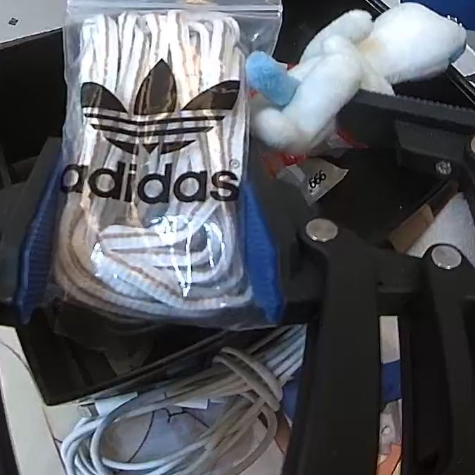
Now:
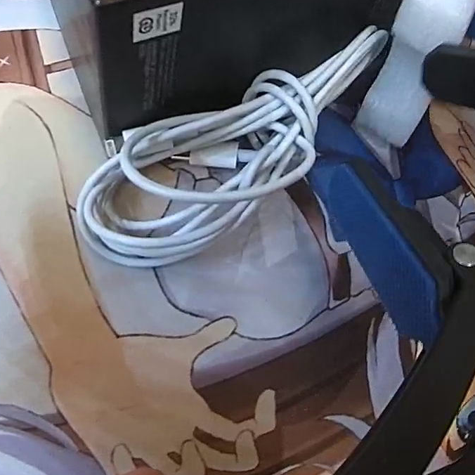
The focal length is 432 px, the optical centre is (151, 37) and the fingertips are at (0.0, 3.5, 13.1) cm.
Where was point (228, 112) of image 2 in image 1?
[187, 379]
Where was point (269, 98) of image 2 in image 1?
[231, 372]
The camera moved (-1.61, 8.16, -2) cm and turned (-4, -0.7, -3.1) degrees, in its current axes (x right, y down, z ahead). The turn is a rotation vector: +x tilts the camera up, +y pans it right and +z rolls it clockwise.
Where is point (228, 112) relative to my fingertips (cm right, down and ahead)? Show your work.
Same point in image 1: (187, 379)
Lens distortion: too large to triangulate
Depth ≈ 12.8 cm
Right of the camera = (x - centre x) · depth / focal length = (228 - 151) · 12.8 / 432 = 2.3 cm
Down from the camera = (y - centre y) · depth / focal length = (112 - 37) · 12.8 / 432 = 2.2 cm
Offset = (right, down, depth) - fingertips = (2.3, 2.2, 12.8) - (0.0, 3.5, 13.1) = (2.3, -1.3, -0.3) cm
If I closed now, would that point be between the fingertips? maybe
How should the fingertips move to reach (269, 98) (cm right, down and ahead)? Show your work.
Same point in image 1: (231, 372)
Lens distortion: too large to triangulate
Depth ≈ 12.8 cm
Right of the camera = (x - centre x) · depth / focal length = (269 - 151) · 12.8 / 432 = 3.5 cm
Down from the camera = (y - centre y) · depth / focal length = (98 - 37) · 12.8 / 432 = 1.8 cm
Offset = (right, down, depth) - fingertips = (3.5, 1.8, 12.8) - (0.0, 3.5, 13.1) = (3.5, -1.7, -0.3) cm
If I closed now, would that point be between the fingertips? maybe
